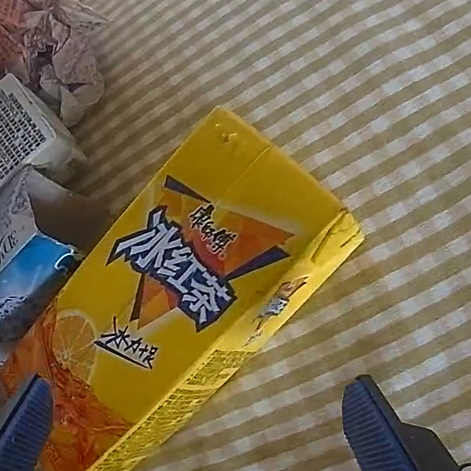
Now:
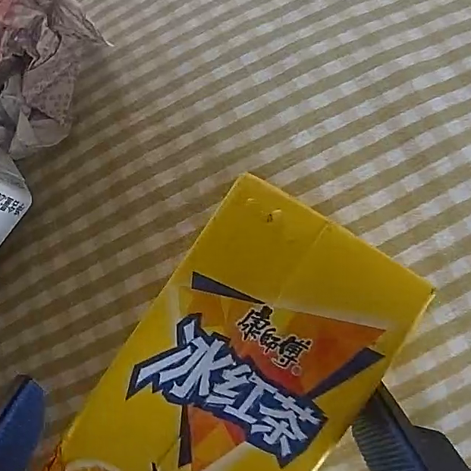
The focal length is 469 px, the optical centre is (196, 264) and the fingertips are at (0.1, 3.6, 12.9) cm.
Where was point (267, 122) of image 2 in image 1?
[246, 70]
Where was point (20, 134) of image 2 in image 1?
[65, 102]
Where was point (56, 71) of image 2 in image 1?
[76, 51]
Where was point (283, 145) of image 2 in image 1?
[258, 86]
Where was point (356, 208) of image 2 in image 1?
[317, 129]
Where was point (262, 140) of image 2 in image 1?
[242, 85]
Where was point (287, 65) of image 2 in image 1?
[261, 23]
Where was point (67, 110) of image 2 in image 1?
[96, 74]
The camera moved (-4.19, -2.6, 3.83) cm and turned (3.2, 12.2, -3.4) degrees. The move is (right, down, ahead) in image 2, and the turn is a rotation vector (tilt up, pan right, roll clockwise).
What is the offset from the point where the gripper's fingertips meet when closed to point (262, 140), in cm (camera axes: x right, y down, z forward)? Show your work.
In image 1: (242, 85)
Lens distortion: noticeable, but triangulation still works here
Without the rotation = (242, 85) rotated by (-3.2, -12.2, 3.4) degrees = (151, 115)
Disparity in x = 151 - 262 = -111 px
Pixels from centre = 151 - 196 = -45 px
Depth = (focal length * move right - pixels from centre * move ahead) / disparity = (469 * (-4.19) - (-45) * 3.83) / (-111) = (-1965.11 - (-172.35)) / (-111) = -1792.76 / (-111) = 16.2 cm
Right of the camera = (x - centre x) * depth / focal length = (262 - 196) * 16.2 / 469 = 2.3 cm
Down from the camera = (y - centre y) * depth / focal length = (140 - 264) * 16.2 / 469 = -4.3 cm
Offset = (right, down, depth) - fingertips = (2.3, -4.3, 16.2) - (0.1, 3.6, 12.9) = (2.2, -7.9, 3.3) cm
Between the fingers? no
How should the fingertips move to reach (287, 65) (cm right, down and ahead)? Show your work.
In image 1: (261, 23)
Lens distortion: noticeable, but triangulation still works here
Without the rotation = (261, 23) rotated by (-3.2, -12.2, 3.4) degrees = (173, 59)
Disparity in x = 173 - 287 = -114 px
Pixels from centre = 173 - 196 = -23 px
Depth = (focal length * move right - pixels from centre * move ahead) / disparity = (469 * (-4.19) - (-23) * 3.83) / (-114) = (-1965.11 - (-88.09)) / (-114) = -1877.02 / (-114) = 16.5 cm
Right of the camera ~ 3.4 cm
Down from the camera ~ -7.6 cm
Offset = (right, down, depth) - fingertips = (3.4, -7.6, 16.5) - (0.1, 3.6, 12.9) = (3.3, -11.2, 3.6) cm
Between the fingers? no
